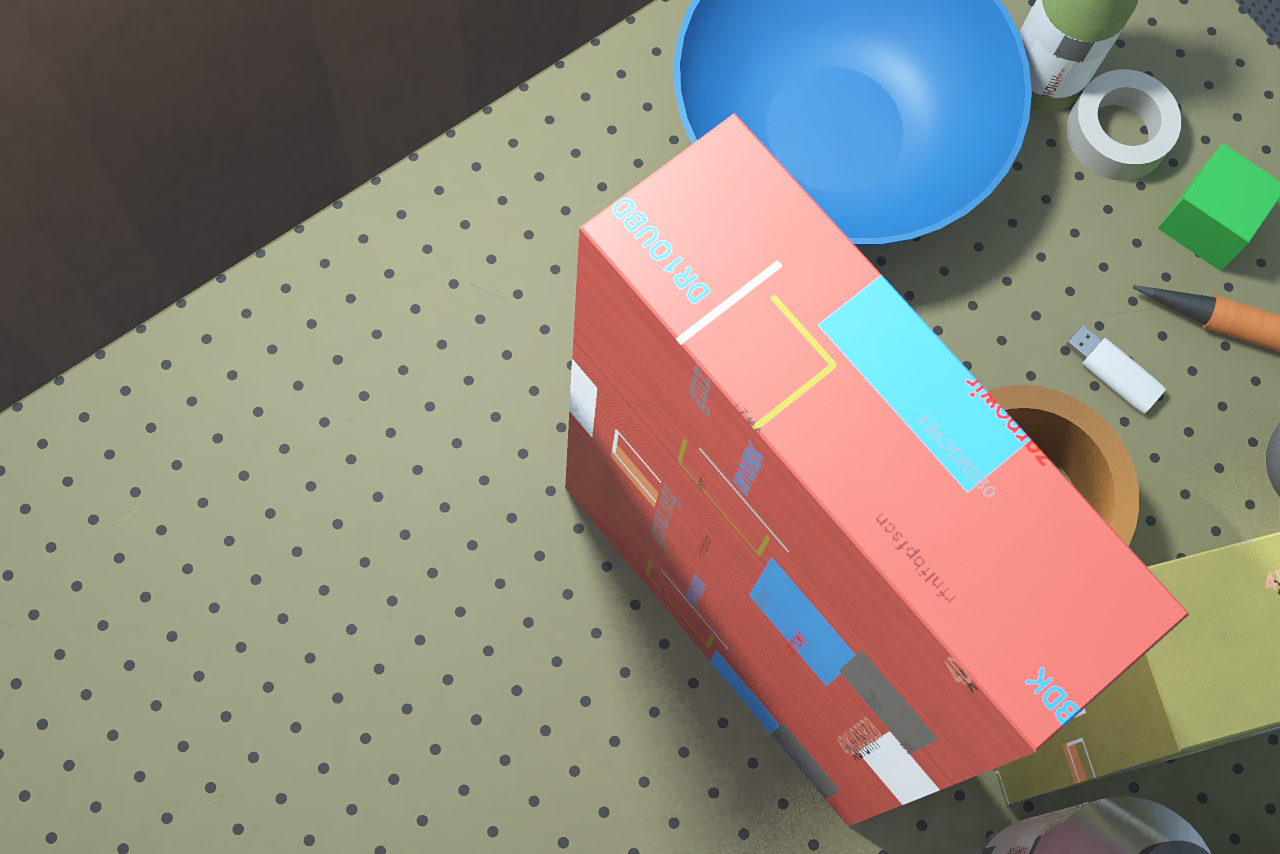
the camera and the spot at (x=842, y=754) less than 1000 millimetres apart? Answer yes or no. Answer: yes
Looking at this photo, what's the depth of the plug located at (x=1116, y=369)? Measure in mm. Answer: 828 millimetres
Check whether the bowl located at (x=865, y=101) lies at a greater depth than the box located at (x=833, y=490). Answer yes or no. Answer: yes
I need to know which is nearer the camera, the spot at (x=1260, y=14) or the spot at (x=135, y=360). Answer: the spot at (x=135, y=360)
Am I right that the spot at (x=797, y=764) is closer to the camera than the spot at (x=289, y=100), or not? Answer yes or no. Answer: yes
